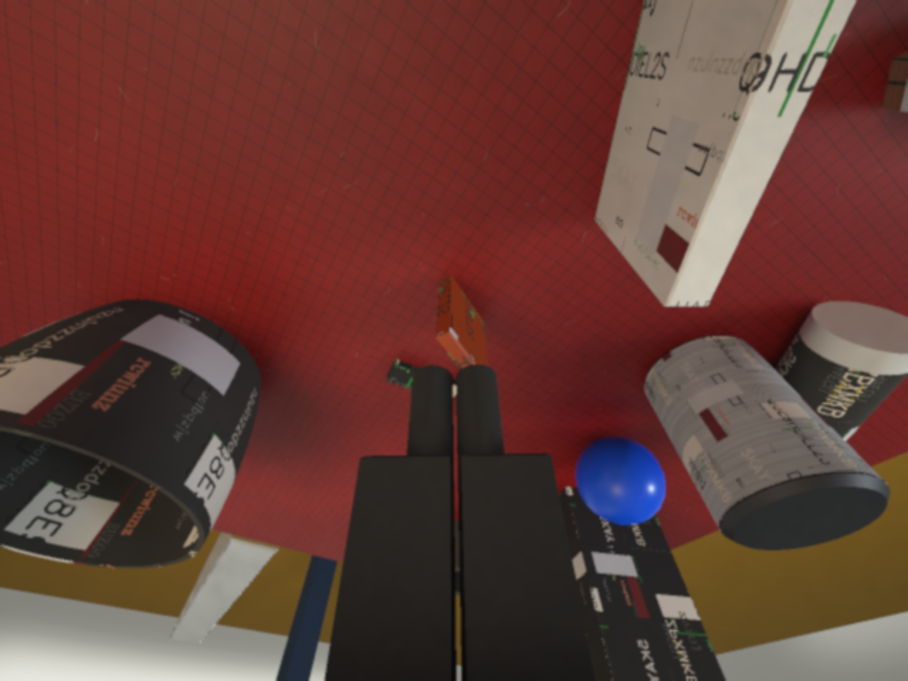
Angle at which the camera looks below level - 52 deg
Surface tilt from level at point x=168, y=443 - 88 deg
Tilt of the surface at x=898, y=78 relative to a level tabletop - 90 deg
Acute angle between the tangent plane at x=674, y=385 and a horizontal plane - 90 deg
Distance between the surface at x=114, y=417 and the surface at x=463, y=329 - 16.8 cm
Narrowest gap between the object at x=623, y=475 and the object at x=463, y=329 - 14.2 cm
